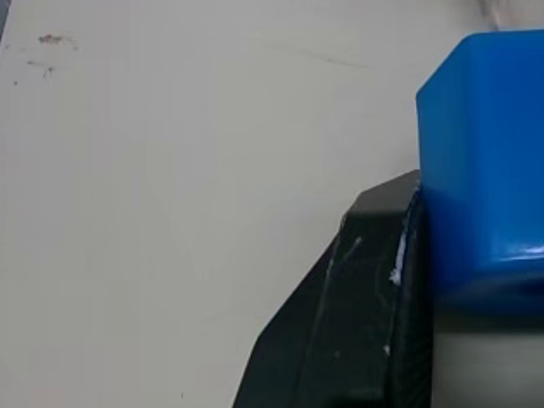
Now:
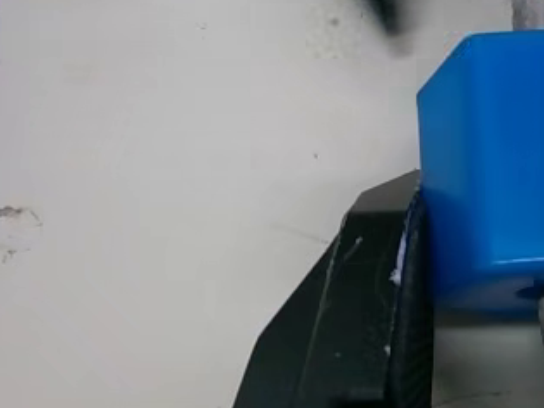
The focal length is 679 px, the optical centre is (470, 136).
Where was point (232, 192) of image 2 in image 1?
[242, 23]
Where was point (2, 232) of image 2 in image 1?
[41, 56]
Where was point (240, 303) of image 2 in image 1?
[248, 106]
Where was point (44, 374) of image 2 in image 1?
[76, 162]
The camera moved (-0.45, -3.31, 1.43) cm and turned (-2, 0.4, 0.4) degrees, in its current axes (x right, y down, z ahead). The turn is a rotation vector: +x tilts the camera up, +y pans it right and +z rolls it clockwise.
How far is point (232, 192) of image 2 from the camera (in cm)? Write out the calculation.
Match in image 1: (242, 23)
Lens distortion: small
With the camera's turn undone = (242, 23) rotated by (2, -0.4, -0.4) degrees = (234, 0)
Shift in y = 0 - 192 = -192 px
Pixels from centre = 0 - 136 = -136 px
Depth = (focal length * move down - pixels from centre * move ahead) / shift = (679 * (-3.31) - (-136) * 1.43) / (-192) = (-2247.49 - (-194.48)) / (-192) = -2053.01 / (-192) = 10.7 cm
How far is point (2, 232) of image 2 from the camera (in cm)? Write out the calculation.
Match in image 1: (41, 56)
Lens distortion: too large to triangulate
Estimated depth ~ 10.5 cm
